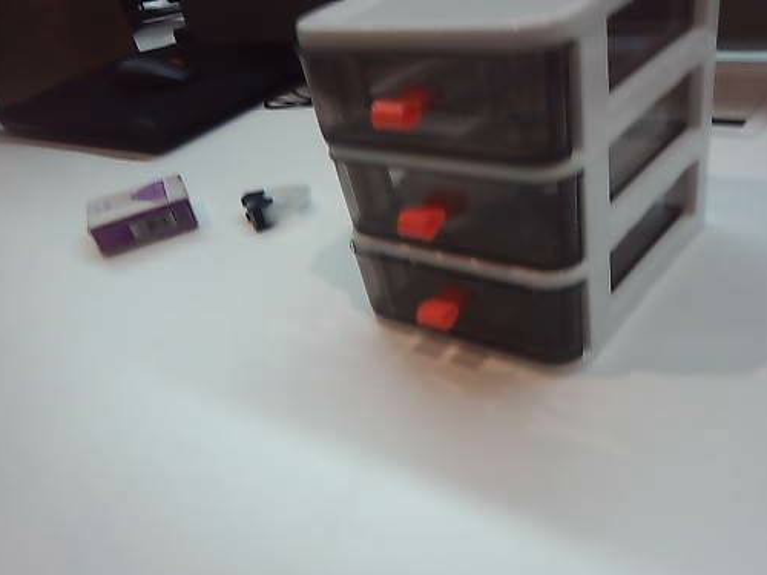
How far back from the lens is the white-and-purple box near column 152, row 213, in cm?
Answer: 51.3 centimeters
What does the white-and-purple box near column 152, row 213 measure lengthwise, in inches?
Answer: 2.8 inches
